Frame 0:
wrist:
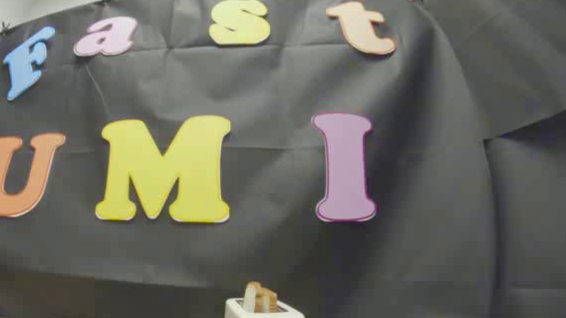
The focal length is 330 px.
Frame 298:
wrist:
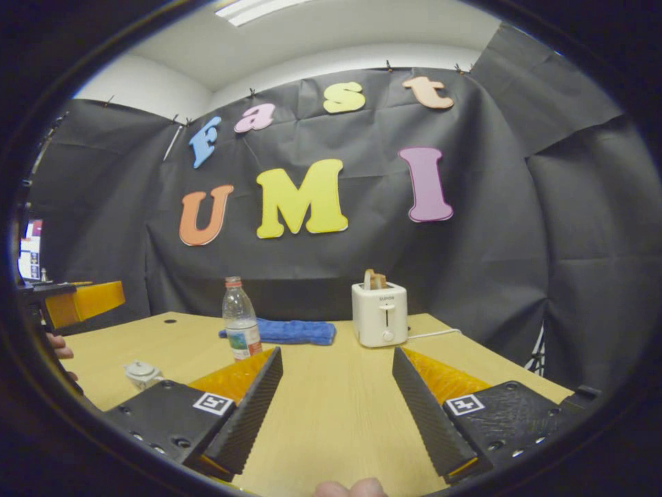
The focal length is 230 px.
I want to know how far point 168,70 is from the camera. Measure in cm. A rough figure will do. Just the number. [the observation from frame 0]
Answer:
95
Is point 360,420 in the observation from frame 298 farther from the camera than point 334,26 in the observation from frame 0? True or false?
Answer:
false
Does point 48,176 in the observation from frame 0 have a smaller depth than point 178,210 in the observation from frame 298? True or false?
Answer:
true
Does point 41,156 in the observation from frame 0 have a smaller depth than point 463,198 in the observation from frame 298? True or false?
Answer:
false
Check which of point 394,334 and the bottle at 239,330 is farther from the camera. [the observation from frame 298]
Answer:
point 394,334
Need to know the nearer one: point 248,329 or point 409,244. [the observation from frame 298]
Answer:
point 248,329
